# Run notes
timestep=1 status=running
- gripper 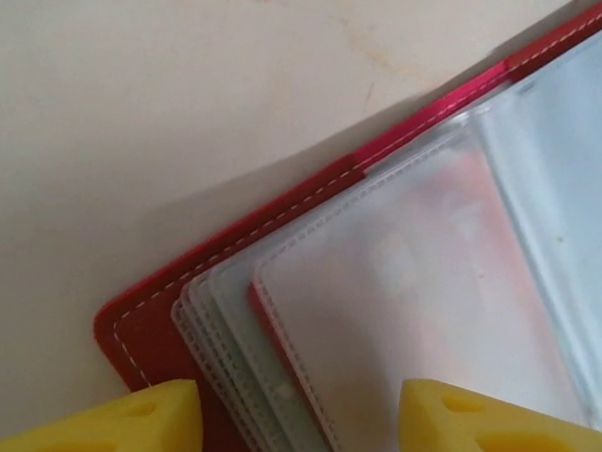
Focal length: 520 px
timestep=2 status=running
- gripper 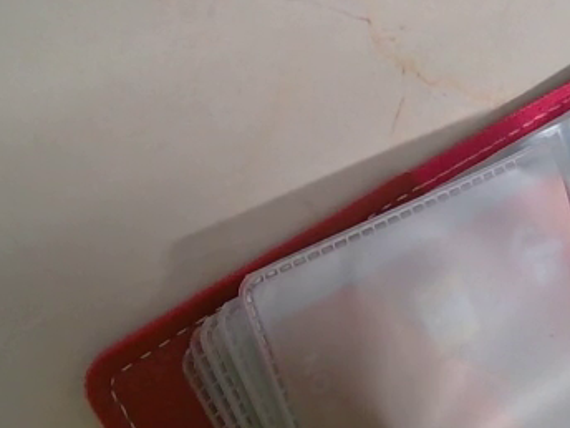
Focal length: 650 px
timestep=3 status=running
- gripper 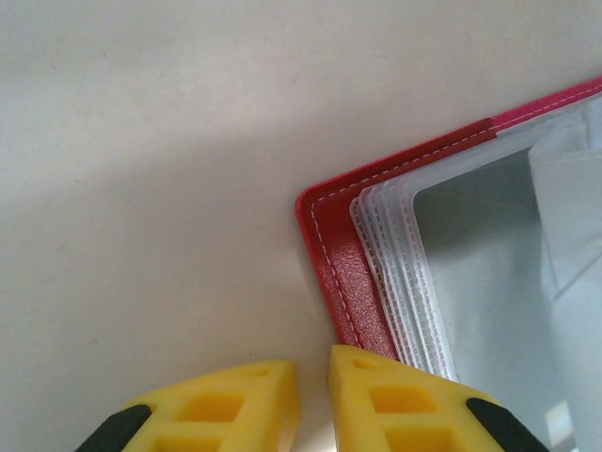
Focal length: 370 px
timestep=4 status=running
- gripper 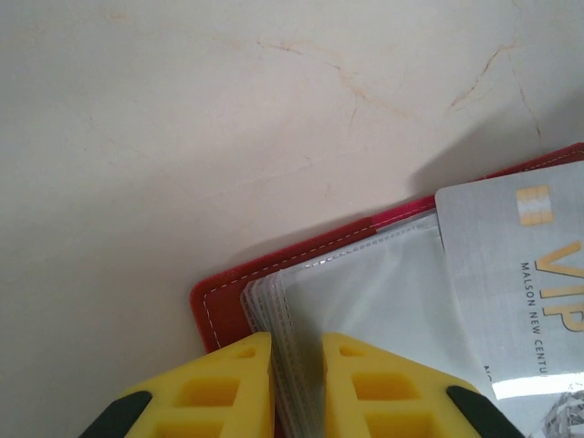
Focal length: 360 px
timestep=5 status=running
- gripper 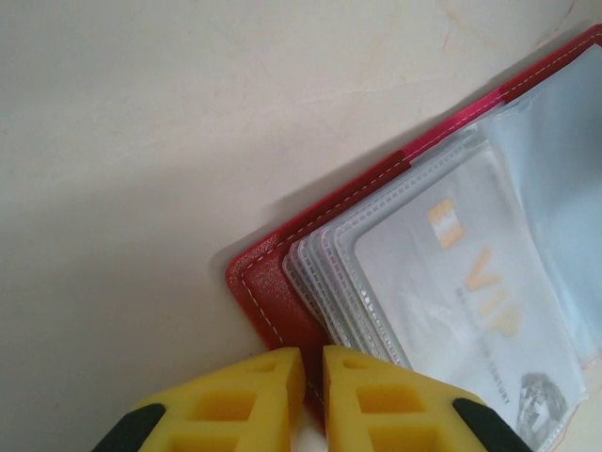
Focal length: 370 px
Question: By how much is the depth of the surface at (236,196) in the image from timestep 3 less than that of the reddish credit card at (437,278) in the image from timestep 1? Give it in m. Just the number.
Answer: 0.038

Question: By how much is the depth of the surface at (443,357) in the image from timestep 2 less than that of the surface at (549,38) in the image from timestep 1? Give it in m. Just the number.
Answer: 0.024

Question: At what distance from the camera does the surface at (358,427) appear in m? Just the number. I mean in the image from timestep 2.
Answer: 0.094

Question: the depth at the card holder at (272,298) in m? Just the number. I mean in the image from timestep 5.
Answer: 0.088

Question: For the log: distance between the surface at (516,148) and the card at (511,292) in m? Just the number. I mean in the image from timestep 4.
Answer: 0.062

